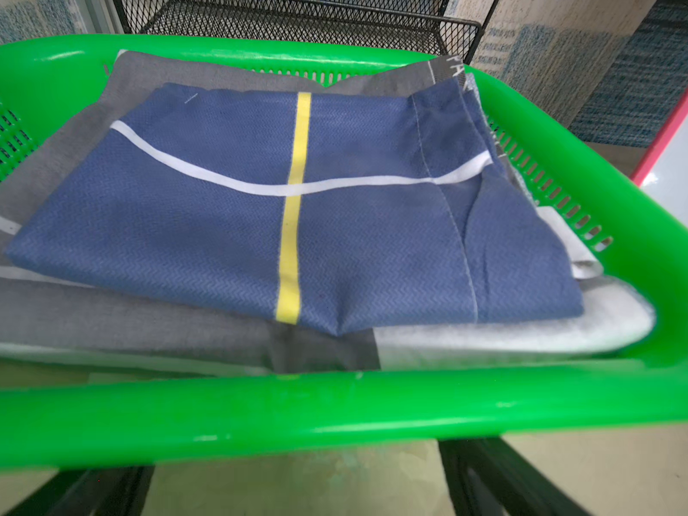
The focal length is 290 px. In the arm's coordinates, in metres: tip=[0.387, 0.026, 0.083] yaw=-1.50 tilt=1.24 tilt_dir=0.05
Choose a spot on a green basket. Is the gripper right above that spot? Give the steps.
Green basket: at (5, 93)
Spot straight below the gripper: (297, 459)
Gap right in the picture: about -0.183 m
Gap up in the picture: about 0.154 m
Picture right, in the arm's axes = (cos(yaw), sin(yaw)) = (cos(-1.50), sin(-1.50)) = (0.071, -0.997)
Picture up, in the arm's axes = (-sin(yaw), cos(yaw)) = (0.997, 0.071)
Move = gap right * picture right + gap up * picture up = -0.183 * (0.071, -0.997) + 0.154 * (0.997, 0.071) = (0.141, 0.193) m
Target = tip + move = (0.387, 0.026) + (0.141, 0.193) = (0.528, 0.219) m
Distance to move = sqrt(0.141^2 + 0.193^2) = 0.239 m
Lined up (within 0.02 m)? 0.239 >= 0.02, so no
